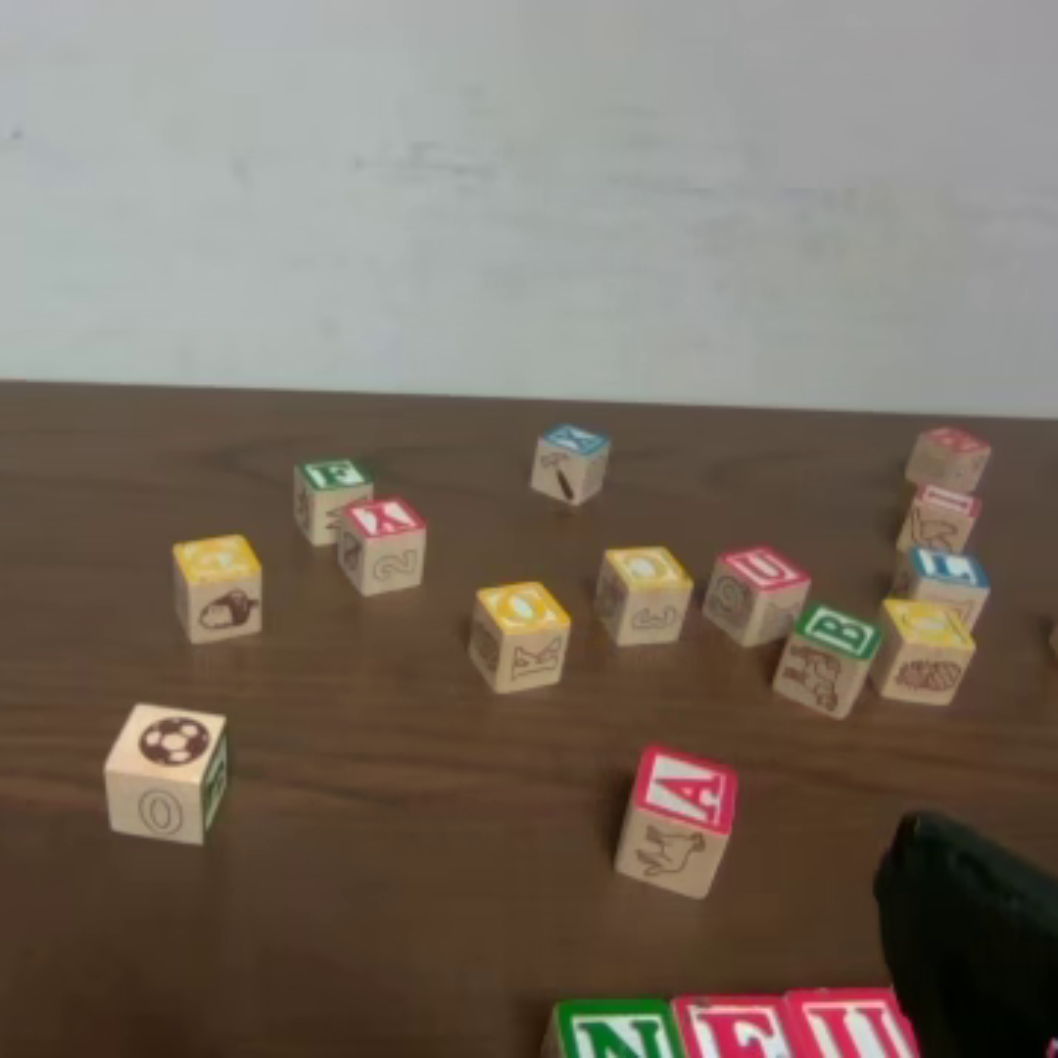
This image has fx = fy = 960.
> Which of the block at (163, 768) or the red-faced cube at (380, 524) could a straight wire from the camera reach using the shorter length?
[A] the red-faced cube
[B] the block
[B] the block
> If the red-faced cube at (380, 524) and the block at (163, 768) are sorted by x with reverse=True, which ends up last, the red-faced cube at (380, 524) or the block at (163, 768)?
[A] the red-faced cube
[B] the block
[B] the block
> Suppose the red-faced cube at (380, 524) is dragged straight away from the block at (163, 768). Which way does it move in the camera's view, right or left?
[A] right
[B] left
[A] right
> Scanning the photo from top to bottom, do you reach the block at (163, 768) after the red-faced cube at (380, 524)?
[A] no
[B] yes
[B] yes
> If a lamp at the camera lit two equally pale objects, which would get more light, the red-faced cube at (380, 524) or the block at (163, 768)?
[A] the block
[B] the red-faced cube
[A] the block
